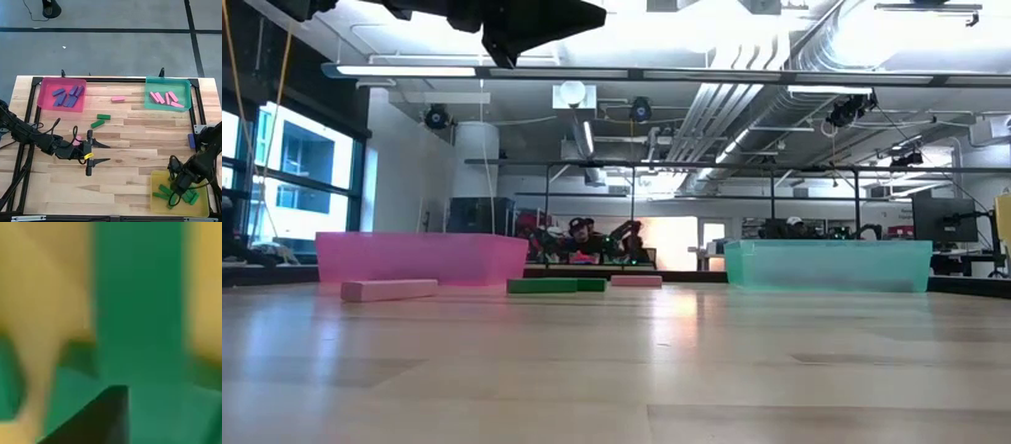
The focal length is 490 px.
Give an estimate of the distance between the spot at pixel (55,441) and the green block at (137,245). (in inches)
2.2
Which of the green block at (137,245) or the spot at pixel (198,320) is the shorter distance from the camera?
green block at (137,245)
What distance separates the spot at pixel (138,300) from the spot at pixel (187,396)? (in inches)
1.3
Would the spot at pixel (69,344) be farther from the viewpoint than the spot at pixel (138,300)?
yes
The spot at pixel (187,396) further away than the spot at pixel (55,441)?
yes
